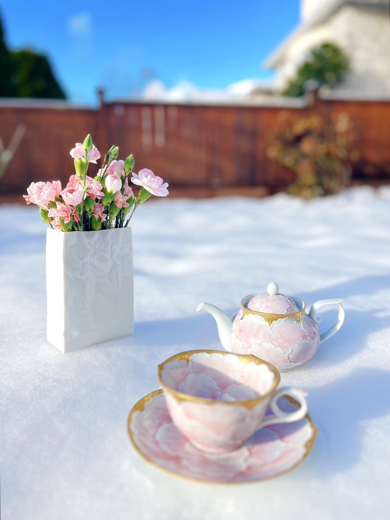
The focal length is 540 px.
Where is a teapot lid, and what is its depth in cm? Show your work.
Location: (272, 302)
Endpoints: (250, 300), (296, 305)
Size in the image = √((296 - 250)² + (305 - 300)²) = 46 px
Actual size ≈ 5.4 cm
Depth = focal length · actual size / size in the image = 540 · 5.4 / 46 = 63.4 cm
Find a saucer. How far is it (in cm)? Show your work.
Location: (218, 467)
Endpoints: (130, 438), (308, 453)
Size in the image = √((308 - 130)² + (453 - 438)²) = 179 px
Actual size ≈ 15.0 cm
Depth = focal length · actual size / size in the image = 540 · 15.0 / 179 = 45.3 cm
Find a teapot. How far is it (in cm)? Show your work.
Location: (274, 327)
Endpoints: (196, 310), (338, 330)
Size in the image = √((338 - 196)² + (330 - 310)²) = 143 px
Actual size ≈ 16.2 cm
Depth = focal length · actual size / size in the image = 540 · 16.2 / 143 = 61.2 cm
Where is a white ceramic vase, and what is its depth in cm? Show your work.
Location: (89, 286)
Endpoints: (80, 348), (94, 231)
Size in the image = √((94 - 80)² + (348 - 231)²) = 118 px
Actual size ≈ 14.5 cm
Depth = focal length · actual size / size in the image = 540 · 14.5 / 118 = 66.4 cm
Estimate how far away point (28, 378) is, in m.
0.622
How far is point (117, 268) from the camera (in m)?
0.691
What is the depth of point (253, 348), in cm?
61.1
